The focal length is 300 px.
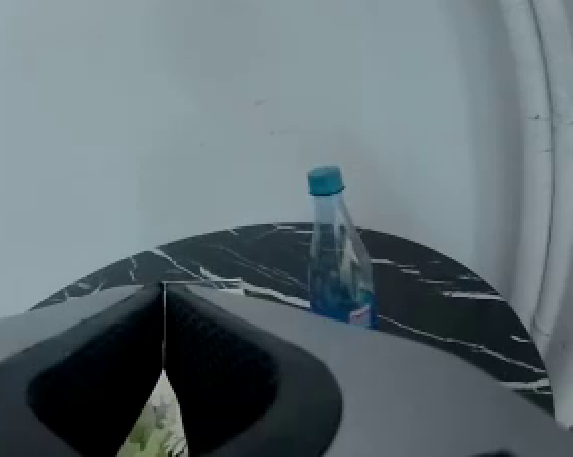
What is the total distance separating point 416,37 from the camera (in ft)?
2.13

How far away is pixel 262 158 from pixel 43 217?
63.1cm

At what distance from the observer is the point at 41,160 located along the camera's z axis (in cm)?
62.1

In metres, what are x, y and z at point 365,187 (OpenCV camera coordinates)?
(0.188, -0.093, 0.760)

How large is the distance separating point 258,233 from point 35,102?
67.7 centimetres

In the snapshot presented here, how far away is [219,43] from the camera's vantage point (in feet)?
1.94

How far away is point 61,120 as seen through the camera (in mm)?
591

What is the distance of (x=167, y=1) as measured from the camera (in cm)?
53.0

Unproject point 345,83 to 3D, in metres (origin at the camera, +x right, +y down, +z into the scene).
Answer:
(0.148, -0.313, 0.667)

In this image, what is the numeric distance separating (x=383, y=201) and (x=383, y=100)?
0.774 feet

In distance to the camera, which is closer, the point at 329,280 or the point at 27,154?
the point at 329,280

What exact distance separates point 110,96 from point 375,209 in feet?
2.31

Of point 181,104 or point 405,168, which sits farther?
point 405,168

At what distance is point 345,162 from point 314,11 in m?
0.35

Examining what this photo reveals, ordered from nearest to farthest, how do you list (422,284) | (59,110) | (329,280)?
(329,280) < (422,284) < (59,110)

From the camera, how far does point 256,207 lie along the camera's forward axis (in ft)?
2.44

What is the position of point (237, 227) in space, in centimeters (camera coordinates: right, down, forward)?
(-11.5, 0.0, 75.8)

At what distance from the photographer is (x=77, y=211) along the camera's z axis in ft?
2.25

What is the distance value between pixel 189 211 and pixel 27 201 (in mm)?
486

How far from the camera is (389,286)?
19.11 inches

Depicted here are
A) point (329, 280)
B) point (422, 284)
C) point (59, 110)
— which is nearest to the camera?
point (329, 280)

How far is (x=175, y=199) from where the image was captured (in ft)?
2.33
